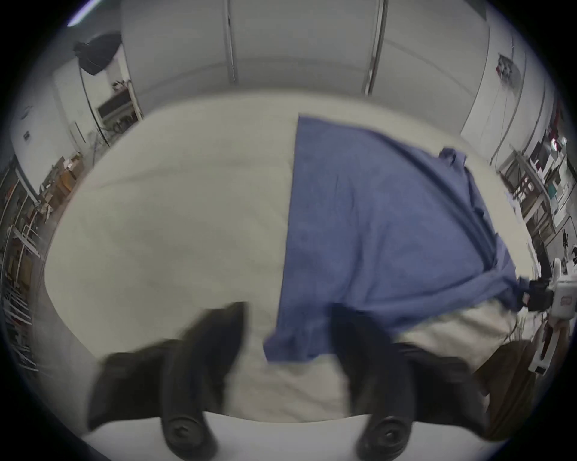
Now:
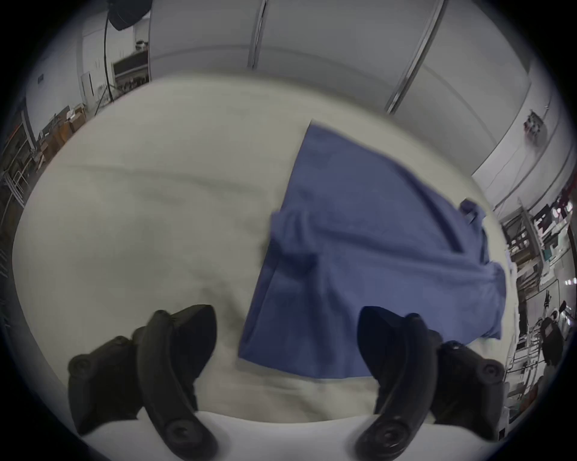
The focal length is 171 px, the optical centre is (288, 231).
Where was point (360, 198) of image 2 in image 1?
[345, 158]
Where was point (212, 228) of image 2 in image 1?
[258, 186]
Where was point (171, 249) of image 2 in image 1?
[234, 201]
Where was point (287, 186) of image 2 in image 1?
[296, 159]
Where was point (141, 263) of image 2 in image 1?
[213, 213]
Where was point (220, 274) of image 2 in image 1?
[269, 205]
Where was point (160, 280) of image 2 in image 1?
[230, 217]
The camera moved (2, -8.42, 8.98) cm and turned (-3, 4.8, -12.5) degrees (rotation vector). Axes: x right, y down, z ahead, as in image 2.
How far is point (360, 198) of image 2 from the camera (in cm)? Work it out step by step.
Same point in image 1: (345, 158)
Lens distortion: too large to triangulate
Depth ≈ 19.1 cm
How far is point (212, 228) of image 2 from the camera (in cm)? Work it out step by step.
Same point in image 1: (258, 186)
Lens distortion: small
Without the rotation = (258, 186) rotated by (3, -4.8, 12.5) degrees = (254, 168)
Shift in y = 168 − 228 = -60 px
Pixels from centre = 168 − 231 = -63 px
Depth = (focal length × move down − pixels from centre × move ahead) / shift = (171 × (-8.42) − (-63) × 8.98) / (-60) = (-1439.82 − (-565.74)) / (-60) = -874.08 / (-60) = 14.6 cm
